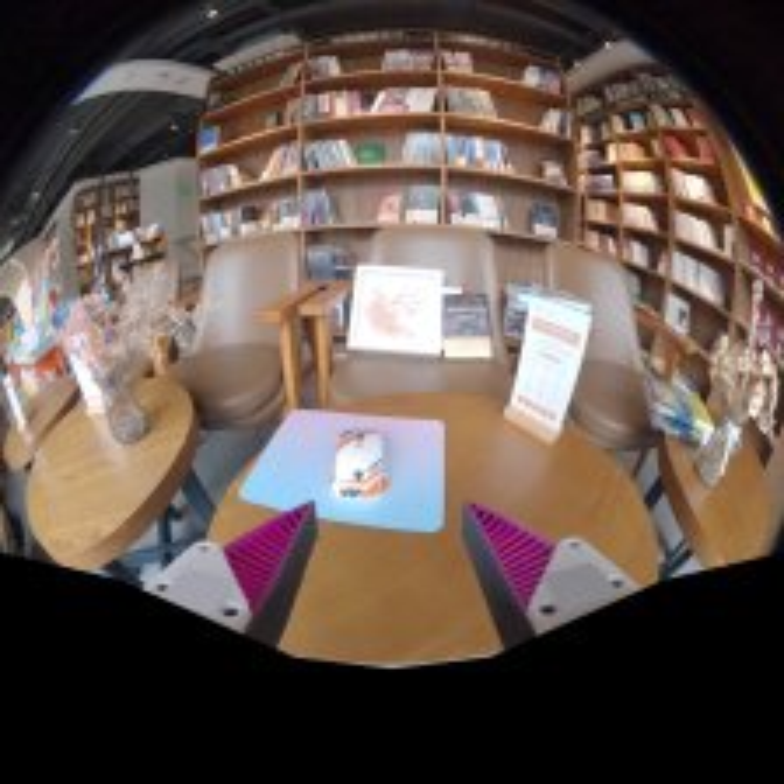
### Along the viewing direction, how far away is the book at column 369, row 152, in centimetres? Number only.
150.5

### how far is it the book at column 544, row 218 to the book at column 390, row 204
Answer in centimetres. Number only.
102.1

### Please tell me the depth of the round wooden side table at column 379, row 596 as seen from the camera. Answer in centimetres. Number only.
25.3

